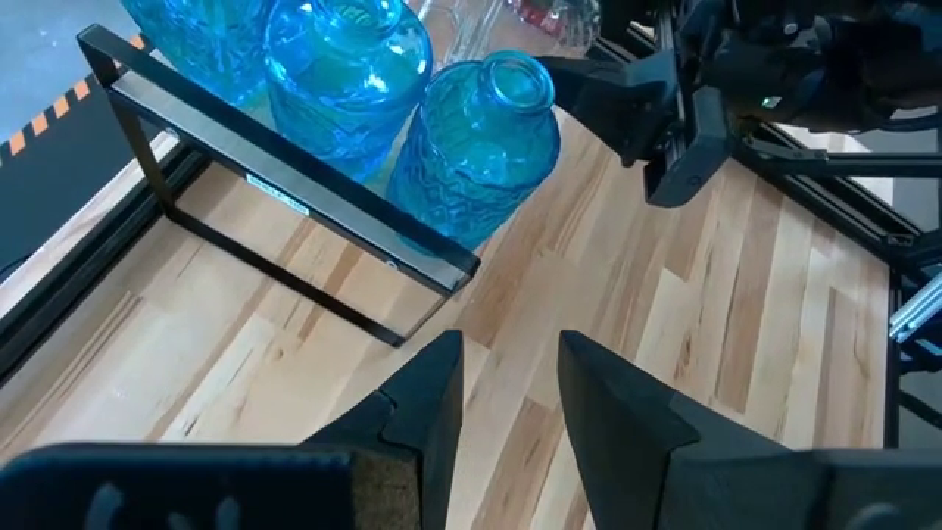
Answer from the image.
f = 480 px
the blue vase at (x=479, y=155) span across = 5.7 centimeters
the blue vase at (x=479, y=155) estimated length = 8.4 centimeters
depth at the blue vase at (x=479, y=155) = 18.4 centimeters
